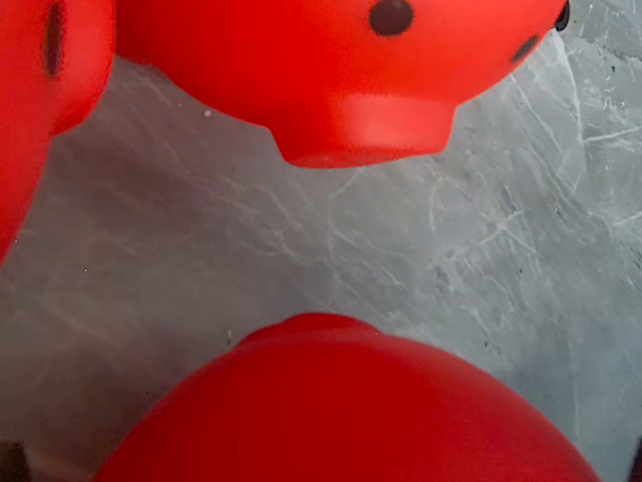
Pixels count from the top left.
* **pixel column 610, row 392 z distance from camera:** 0.272 m
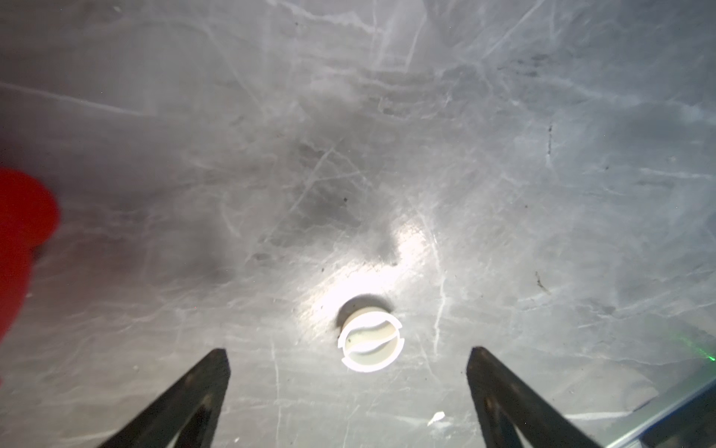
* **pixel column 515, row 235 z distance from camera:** 0.138 m
